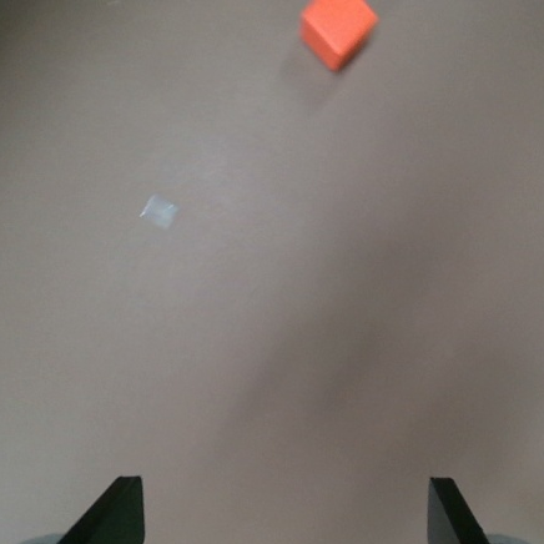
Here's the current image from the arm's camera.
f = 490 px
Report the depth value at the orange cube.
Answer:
It's about 0.429m away.
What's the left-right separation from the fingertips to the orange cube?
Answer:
0.025m to the right, more or less.
